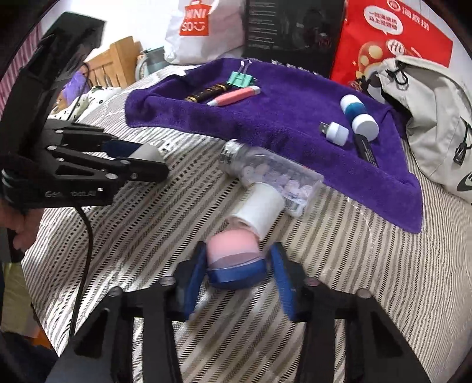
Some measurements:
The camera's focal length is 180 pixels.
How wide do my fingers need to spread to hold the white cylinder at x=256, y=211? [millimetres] Approximately 25mm.
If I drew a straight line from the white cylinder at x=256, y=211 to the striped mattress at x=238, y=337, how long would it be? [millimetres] Approximately 83mm.
